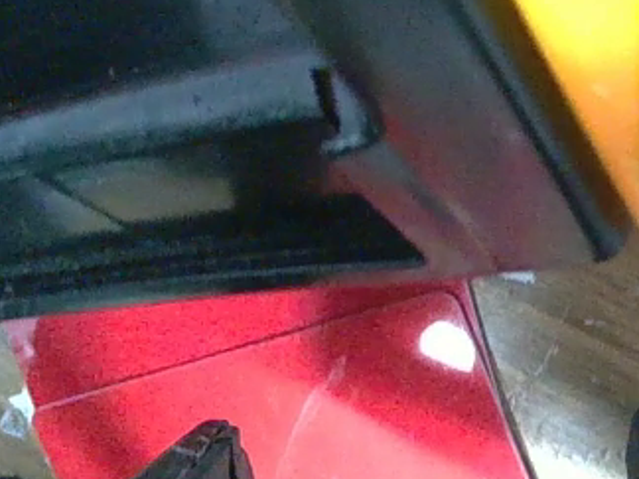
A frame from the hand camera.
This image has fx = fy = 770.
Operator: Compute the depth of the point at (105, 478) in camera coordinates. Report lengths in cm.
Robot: About 14.2 cm.
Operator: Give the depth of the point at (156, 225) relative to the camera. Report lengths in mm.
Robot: That's 75 mm.
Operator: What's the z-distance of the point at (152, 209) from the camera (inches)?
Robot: I'd estimate 2.8 in.
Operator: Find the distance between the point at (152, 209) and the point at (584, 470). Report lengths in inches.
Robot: Close to 2.5 in.
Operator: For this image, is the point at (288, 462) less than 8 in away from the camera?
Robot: yes
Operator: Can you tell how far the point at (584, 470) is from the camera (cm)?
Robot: That's 9.8 cm.
